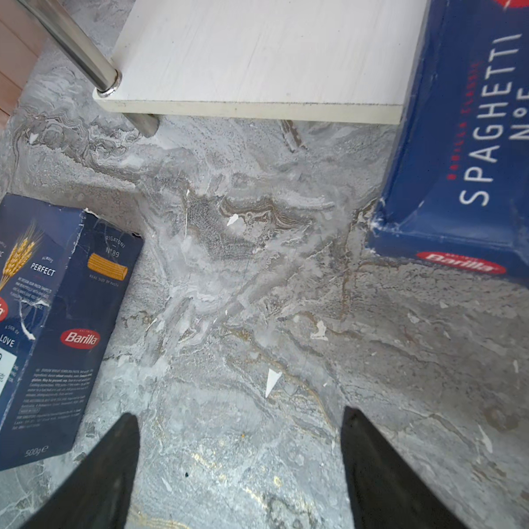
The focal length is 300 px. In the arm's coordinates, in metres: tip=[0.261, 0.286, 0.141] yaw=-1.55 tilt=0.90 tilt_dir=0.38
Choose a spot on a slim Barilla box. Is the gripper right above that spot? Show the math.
Slim Barilla box: pixel (4, 382)
Where the gripper would land: (314, 403)
Error right in the picture ≈ -0.215 m
Error up in the picture ≈ 0.010 m
Picture right, in the arm's axes = (cos(yaw), sin(yaw)) = (cos(-1.55), sin(-1.55)) = (0.021, -1.000)
Picture up, in the arm's axes = (-sin(yaw), cos(yaw)) = (1.000, 0.021)
Move = error right × picture right + error up × picture up = -0.215 × (0.021, -1.000) + 0.010 × (1.000, 0.021) = (0.005, 0.215) m
Target = tip + move = (0.261, 0.286) + (0.005, 0.215) = (0.266, 0.501) m
Distance to move = √(0.005² + 0.215²) = 0.215 m
Lined up (within 0.02 m)? 0.215 ≥ 0.02, so no
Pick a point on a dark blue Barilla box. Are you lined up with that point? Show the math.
Dark blue Barilla box: pixel (489, 204)
Where the gripper would land: (314, 403)
Error right in the picture ≈ 0.087 m
Error up in the picture ≈ 0.070 m
Picture right, in the arm's axes = (cos(yaw), sin(yaw)) = (cos(-1.55), sin(-1.55)) = (0.021, -1.000)
Picture up, in the arm's axes = (-sin(yaw), cos(yaw)) = (1.000, 0.021)
Move = error right × picture right + error up × picture up = 0.087 × (0.021, -1.000) + 0.070 × (1.000, 0.021) = (0.072, -0.086) m
Target = tip + move = (0.261, 0.286) + (0.072, -0.086) = (0.333, 0.200) m
Distance to move = √(0.072² + (-0.086)²) = 0.112 m
Lined up (within 0.02 m)? 0.112 ≥ 0.02, so no
